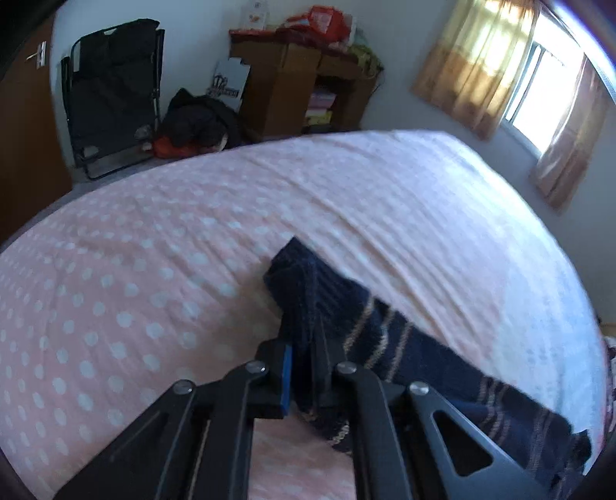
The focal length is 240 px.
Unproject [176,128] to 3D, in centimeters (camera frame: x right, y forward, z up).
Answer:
(-68.8, 103.1, 75.1)

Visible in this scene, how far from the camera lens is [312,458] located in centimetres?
8.7

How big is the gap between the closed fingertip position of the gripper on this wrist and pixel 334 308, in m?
0.024

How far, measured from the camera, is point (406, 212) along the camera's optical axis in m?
0.239

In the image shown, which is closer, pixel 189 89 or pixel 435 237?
pixel 435 237

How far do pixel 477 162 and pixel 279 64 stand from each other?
3.624 ft

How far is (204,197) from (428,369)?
21.2 centimetres

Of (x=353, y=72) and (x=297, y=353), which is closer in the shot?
(x=297, y=353)

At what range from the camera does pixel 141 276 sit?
121 mm

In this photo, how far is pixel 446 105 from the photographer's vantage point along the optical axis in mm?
1249

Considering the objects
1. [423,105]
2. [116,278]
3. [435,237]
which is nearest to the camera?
[116,278]

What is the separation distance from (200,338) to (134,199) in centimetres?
13.7

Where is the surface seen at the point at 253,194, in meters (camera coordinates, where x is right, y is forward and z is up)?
(-0.040, 0.193, 0.058)

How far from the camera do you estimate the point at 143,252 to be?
0.132 m

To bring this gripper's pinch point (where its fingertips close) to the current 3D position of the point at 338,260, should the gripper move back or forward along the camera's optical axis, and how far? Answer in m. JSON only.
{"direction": "forward", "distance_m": 0.038}

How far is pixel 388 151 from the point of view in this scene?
0.355 m

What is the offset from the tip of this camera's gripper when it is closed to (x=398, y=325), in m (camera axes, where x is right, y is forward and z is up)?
(0.066, 0.012, -0.007)

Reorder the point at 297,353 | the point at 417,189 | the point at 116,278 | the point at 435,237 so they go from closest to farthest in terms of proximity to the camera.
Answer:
the point at 297,353, the point at 116,278, the point at 435,237, the point at 417,189

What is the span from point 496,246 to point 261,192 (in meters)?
0.355

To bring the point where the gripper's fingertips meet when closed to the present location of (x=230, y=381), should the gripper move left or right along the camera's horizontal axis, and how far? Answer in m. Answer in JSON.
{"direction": "left", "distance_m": 0.023}

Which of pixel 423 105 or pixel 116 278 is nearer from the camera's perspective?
pixel 116 278

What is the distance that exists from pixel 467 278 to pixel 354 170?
181 mm

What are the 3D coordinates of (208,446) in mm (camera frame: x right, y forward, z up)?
(-23, 42, -45)

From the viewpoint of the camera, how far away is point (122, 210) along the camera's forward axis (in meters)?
0.150

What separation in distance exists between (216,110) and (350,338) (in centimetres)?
152.4

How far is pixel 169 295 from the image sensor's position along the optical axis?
0.395ft

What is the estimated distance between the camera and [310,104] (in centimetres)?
135.2
